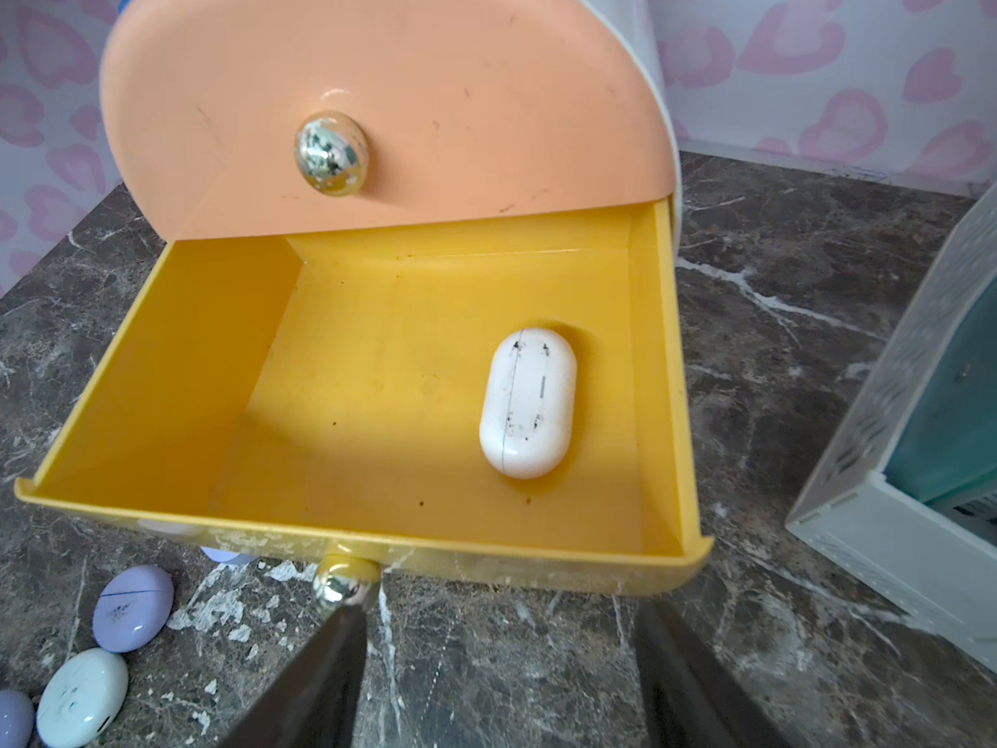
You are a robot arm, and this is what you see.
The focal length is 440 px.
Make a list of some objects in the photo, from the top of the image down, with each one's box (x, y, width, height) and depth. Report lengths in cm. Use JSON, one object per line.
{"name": "white capsule-shaped object", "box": [480, 328, 97, 151], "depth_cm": 18.0}
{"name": "purple round disc", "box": [93, 565, 80, 88], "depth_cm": 28.7}

